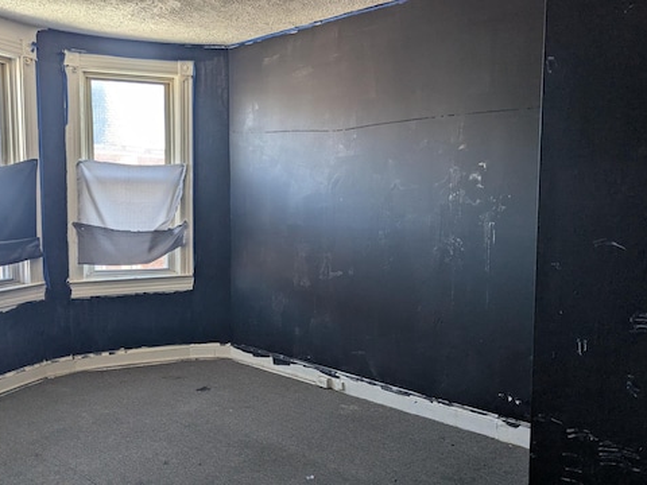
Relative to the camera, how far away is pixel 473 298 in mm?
3206

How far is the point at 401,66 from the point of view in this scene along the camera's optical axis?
3.48 metres

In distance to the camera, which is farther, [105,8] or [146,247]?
[146,247]

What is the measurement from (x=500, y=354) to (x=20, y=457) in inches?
107

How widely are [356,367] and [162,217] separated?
2.02 m

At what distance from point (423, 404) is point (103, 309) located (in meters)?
2.67

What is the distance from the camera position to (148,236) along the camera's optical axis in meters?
4.44

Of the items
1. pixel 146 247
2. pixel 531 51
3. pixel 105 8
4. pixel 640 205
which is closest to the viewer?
pixel 640 205

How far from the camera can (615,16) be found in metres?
1.02

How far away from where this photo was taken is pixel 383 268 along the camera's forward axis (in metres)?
3.64

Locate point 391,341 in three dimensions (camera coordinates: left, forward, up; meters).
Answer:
(-0.46, 3.63, -0.66)

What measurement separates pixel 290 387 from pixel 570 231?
325 centimetres

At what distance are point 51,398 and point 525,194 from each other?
3.38 metres

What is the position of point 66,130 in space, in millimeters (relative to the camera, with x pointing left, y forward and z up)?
(1985, 4141, 869)

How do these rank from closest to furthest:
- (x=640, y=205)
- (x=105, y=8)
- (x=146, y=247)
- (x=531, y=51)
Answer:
(x=640, y=205) < (x=531, y=51) < (x=105, y=8) < (x=146, y=247)

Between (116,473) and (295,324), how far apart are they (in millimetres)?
1803

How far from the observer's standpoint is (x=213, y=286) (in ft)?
15.5

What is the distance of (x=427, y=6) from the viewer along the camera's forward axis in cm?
332

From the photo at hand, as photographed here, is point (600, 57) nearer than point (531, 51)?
Yes

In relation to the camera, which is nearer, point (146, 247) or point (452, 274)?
point (452, 274)

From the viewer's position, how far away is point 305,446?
3092mm

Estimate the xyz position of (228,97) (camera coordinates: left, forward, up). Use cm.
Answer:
(81, 459, 123)

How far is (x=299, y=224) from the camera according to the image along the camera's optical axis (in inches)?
164
